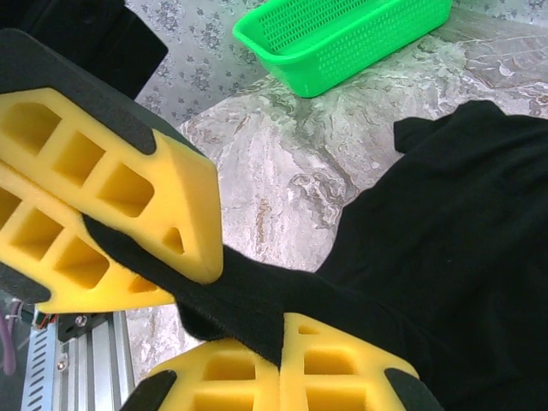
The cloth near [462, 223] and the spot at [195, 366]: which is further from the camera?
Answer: The cloth near [462, 223]
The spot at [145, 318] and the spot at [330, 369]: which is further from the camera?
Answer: The spot at [145, 318]
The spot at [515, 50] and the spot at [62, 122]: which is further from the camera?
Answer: The spot at [515, 50]
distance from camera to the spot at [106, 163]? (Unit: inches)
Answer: 3.0 inches
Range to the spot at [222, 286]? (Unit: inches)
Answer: 3.3 inches
